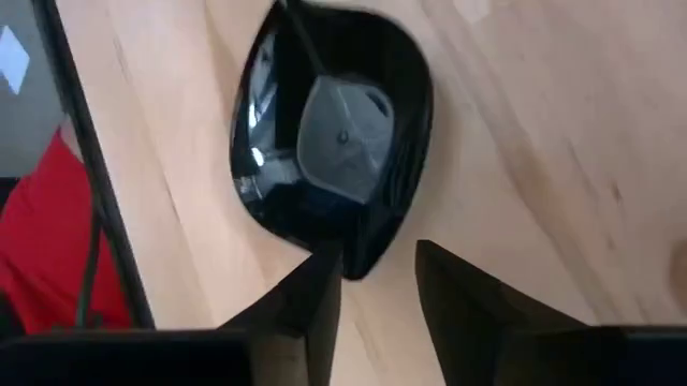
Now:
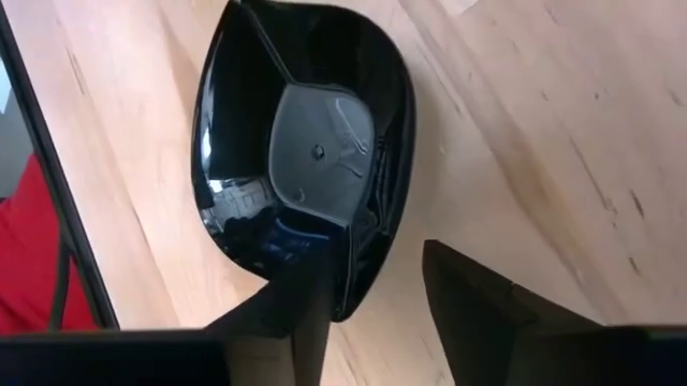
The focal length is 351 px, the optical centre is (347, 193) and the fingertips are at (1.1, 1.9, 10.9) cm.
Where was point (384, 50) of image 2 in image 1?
[409, 52]
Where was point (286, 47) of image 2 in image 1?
[323, 43]
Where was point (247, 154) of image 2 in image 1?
[281, 133]
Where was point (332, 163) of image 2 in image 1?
[354, 148]
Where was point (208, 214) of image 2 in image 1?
[248, 182]
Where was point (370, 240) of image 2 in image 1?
[383, 218]
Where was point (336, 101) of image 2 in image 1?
[363, 93]
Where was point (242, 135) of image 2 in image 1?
[279, 117]
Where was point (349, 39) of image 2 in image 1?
[379, 41]
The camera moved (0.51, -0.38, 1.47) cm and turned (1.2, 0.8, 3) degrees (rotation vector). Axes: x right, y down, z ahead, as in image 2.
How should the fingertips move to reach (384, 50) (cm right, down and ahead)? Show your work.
Match in image 1: (409, 52)
Lens distortion: small
Without the rotation = (409, 52) rotated by (-1.2, -0.8, -3) degrees = (396, 58)
Shift in x = 396 - 384 = 12 px
Pixels from centre = 396 - 347 = 49 px
Depth = (focal length * move right - pixels from centre * move ahead) / shift = (351 * 0.51 - 49 * 1.47) / 12 = (179.01 - 72.03) / 12 = 106.98 / 12 = 8.9 cm
Right of the camera = (x - centre x) * depth / focal length = (384 - 347) * 8.9 / 351 = 0.9 cm
Down from the camera = (y - centre y) * depth / focal length = (50 - 193) * 8.9 / 351 = -3.6 cm
From the fingertips = (right, down, depth) - fingertips = (0.9, -3.6, 8.9) - (1.1, 1.9, 10.9) = (-0.2, -5.5, -2.0) cm
If I closed now, would that point be between the fingertips? no
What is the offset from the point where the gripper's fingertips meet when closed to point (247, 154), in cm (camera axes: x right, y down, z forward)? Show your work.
Match in image 1: (281, 133)
Lens distortion: small
Without the rotation = (281, 133) rotated by (-1.2, -0.8, -3) degrees = (273, 144)
Shift in x = 273 - 247 = 26 px
Pixels from centre = 273 - 347 = -74 px
Depth = (focal length * move right - pixels from centre * move ahead) / shift = (351 * 0.51 - (-74) * 1.47) / 26 = (179.01 - (-108.78)) / 26 = 287.79 / 26 = 11.1 cm
Right of the camera = (x - centre x) * depth / focal length = (247 - 347) * 11.1 / 351 = -3.2 cm
Down from the camera = (y - centre y) * depth / focal length = (154 - 193) * 11.1 / 351 = -1.2 cm
From the fingertips = (right, down, depth) - fingertips = (-3.2, -1.2, 11.1) - (1.1, 1.9, 10.9) = (-4.3, -3.1, 0.2) cm
If I closed now, would that point be between the fingertips? no
